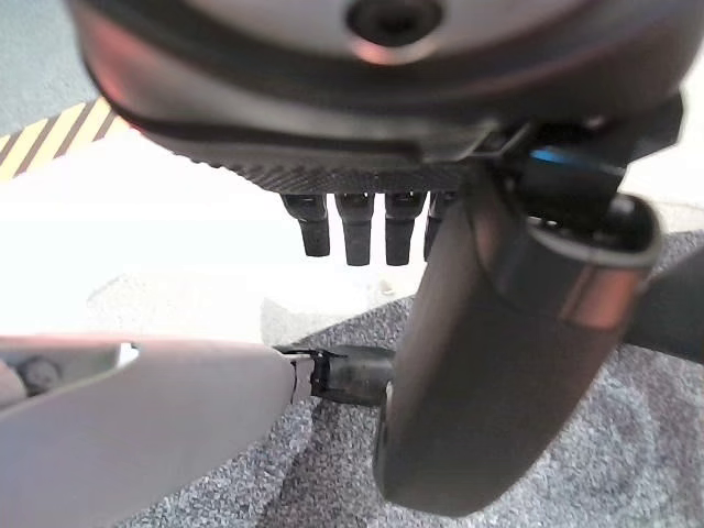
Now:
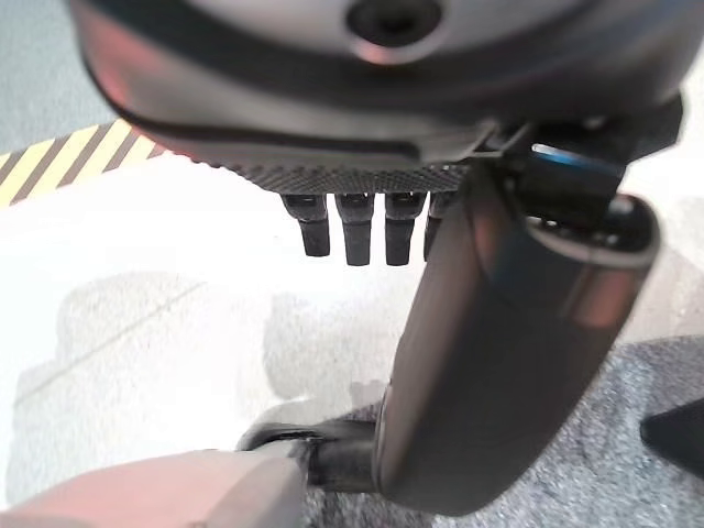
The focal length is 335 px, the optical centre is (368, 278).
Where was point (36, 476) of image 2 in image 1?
hidden
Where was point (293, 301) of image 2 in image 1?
[269, 239]
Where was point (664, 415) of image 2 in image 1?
hidden
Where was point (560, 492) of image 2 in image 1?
hidden
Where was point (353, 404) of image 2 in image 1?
[329, 322]
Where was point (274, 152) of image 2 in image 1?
on the gripper
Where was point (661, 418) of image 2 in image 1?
hidden
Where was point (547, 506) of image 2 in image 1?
hidden
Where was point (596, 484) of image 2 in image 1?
hidden
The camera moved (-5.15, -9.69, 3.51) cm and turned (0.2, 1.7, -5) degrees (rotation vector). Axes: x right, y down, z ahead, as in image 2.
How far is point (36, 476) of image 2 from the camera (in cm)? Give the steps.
Same point in image 1: hidden, so can't triangulate
Estimated depth ≈ 37.1 cm
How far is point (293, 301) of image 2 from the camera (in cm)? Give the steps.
Same point in image 1: (269, 239)
Lens distortion: small
With the camera's turn undone = (269, 239) rotated by (-0.2, -1.7, 5) degrees = (262, 231)
Shift in y = 231 − 301 = -70 px
Pixels from centre = 231 − 278 = -47 px
Depth = (focal length × move down − pixels from centre × move ahead) / shift = (335 × (-9.69) − (-47) × 3.51) / (-70) = (-3246.15 − (-164.97)) / (-70) = -3081.18 / (-70) = 44.0 cm
